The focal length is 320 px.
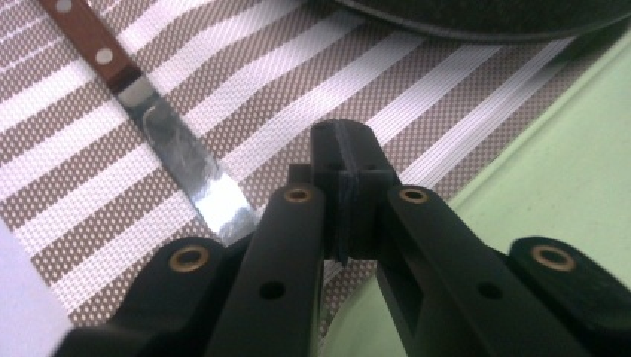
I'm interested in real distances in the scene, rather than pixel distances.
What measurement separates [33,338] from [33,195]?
0.04 m

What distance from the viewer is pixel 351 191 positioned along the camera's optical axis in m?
0.08

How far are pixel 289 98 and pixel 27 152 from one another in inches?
3.67

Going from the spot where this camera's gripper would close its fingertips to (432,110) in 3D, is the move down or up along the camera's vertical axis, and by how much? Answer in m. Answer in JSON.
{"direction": "up", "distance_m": 0.021}

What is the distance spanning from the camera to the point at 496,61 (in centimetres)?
13.1

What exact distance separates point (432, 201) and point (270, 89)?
7.4 centimetres

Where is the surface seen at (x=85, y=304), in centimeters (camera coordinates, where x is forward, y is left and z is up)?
(10.0, 7.2, -3.9)

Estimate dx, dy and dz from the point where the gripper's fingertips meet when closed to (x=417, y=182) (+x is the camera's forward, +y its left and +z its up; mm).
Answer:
(7, -31, -6)

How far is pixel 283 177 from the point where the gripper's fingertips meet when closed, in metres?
0.02

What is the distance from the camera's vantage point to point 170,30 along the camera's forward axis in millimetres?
126

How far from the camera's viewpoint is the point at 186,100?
11.9 centimetres

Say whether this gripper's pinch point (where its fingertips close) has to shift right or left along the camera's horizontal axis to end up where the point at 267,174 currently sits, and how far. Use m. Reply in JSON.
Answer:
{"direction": "left", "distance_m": 0.022}

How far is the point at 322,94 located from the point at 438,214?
0.225 ft

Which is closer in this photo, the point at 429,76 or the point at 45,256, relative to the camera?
the point at 45,256

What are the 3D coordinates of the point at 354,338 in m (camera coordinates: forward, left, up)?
(0.098, -0.012, -0.049)

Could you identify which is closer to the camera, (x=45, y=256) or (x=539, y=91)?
(x=45, y=256)

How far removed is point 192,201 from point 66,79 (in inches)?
2.72

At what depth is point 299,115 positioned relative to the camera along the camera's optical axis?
4.70 inches

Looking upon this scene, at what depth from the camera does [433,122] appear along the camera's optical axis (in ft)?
0.40

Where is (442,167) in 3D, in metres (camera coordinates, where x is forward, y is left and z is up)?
(0.117, -0.046, 0.004)

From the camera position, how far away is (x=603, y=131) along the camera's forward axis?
11.9 cm

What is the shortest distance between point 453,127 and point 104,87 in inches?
5.18

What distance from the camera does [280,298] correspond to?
52 mm

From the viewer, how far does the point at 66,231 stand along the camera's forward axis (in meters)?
0.10
